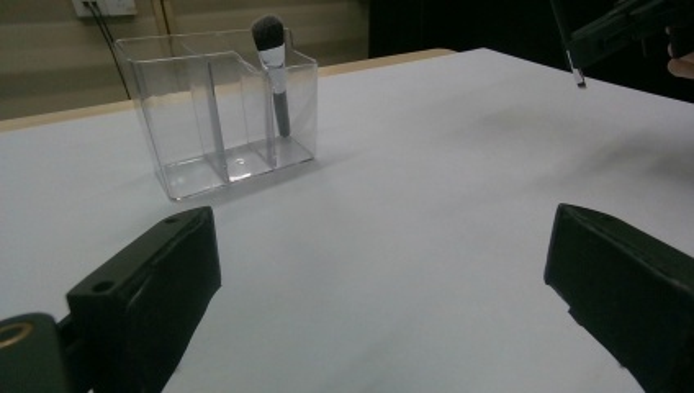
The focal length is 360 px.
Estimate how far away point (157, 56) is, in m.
0.252
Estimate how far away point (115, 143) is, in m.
0.327
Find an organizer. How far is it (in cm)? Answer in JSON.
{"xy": [195, 76], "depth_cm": 22.3}
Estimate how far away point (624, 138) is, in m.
0.393
